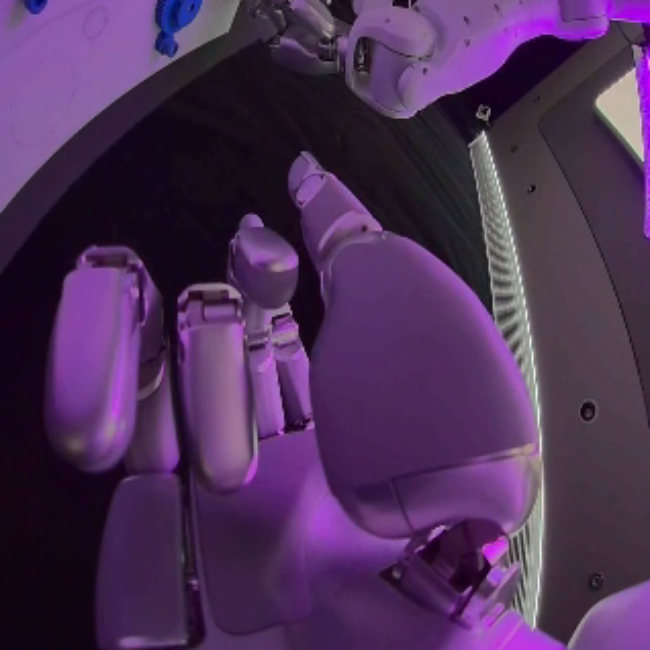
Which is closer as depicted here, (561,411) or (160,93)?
(160,93)

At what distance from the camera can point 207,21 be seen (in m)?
0.241

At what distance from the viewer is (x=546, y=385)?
1.138 m

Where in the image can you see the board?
[13,82]

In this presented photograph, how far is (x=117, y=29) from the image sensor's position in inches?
5.23

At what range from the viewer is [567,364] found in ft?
3.532

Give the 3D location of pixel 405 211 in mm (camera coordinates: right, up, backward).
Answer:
(358, 395, -1135)

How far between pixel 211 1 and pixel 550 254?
1.938 meters

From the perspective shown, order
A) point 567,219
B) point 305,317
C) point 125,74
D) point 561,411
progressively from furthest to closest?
point 567,219 → point 561,411 → point 305,317 → point 125,74

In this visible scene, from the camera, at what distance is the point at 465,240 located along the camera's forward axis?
1.549m

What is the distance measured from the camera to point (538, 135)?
1.740m

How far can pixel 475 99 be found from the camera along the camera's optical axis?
230.7 cm

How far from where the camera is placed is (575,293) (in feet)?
3.761

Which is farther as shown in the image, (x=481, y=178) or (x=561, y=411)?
(x=481, y=178)

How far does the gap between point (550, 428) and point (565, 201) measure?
122.9 centimetres

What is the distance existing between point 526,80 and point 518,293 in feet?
7.101

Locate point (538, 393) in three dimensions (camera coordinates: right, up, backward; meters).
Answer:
(1.083, -0.324, -1.162)

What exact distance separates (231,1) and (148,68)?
0.149 metres
